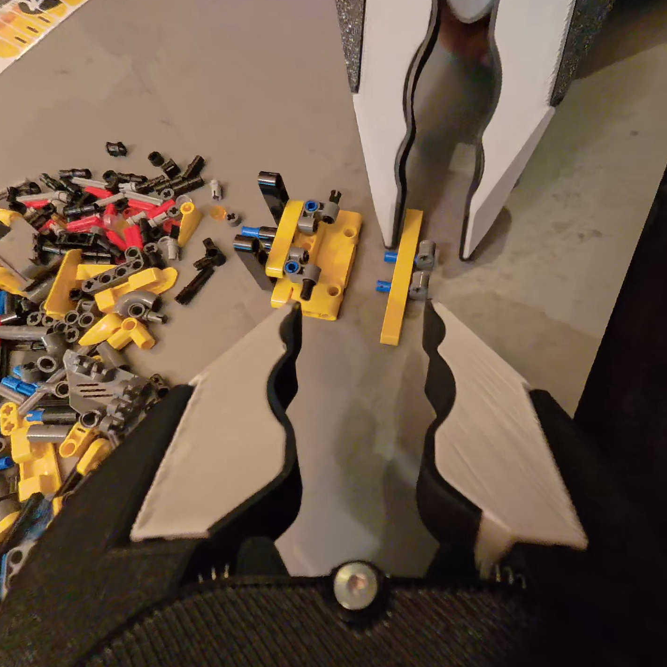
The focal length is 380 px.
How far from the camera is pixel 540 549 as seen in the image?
5.7cm

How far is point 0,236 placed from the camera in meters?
0.210

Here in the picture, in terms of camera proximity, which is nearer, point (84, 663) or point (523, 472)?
point (84, 663)

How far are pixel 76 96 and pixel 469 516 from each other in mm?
326

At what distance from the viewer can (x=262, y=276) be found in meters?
0.174

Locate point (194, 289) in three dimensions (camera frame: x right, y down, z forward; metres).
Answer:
(-0.067, -0.021, 0.193)

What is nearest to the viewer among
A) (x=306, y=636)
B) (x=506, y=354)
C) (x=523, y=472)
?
(x=306, y=636)

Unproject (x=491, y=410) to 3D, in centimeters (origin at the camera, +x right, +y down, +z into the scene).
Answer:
(3.7, 1.8, 8.4)

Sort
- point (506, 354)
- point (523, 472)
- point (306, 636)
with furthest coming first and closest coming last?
1. point (506, 354)
2. point (523, 472)
3. point (306, 636)

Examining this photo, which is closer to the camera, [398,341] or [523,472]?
[523,472]

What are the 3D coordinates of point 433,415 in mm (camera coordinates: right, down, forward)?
(44, 35, 157)

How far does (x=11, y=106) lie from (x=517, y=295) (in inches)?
12.98

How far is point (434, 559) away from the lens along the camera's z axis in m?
0.056

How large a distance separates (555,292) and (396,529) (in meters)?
0.126

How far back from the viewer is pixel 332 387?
0.553 ft

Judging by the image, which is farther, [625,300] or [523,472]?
[625,300]

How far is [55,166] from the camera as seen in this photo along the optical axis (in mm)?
240

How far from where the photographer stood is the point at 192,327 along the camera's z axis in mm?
189

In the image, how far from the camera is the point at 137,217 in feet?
0.694

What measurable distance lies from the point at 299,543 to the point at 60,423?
118 millimetres

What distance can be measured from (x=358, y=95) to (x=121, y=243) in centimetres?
14.0

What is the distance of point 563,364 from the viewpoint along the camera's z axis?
157 millimetres

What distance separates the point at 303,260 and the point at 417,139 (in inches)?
4.11
